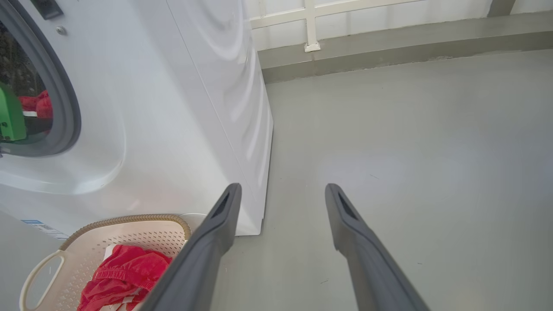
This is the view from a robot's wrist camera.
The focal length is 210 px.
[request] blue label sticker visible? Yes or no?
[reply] yes
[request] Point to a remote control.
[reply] no remote control visible
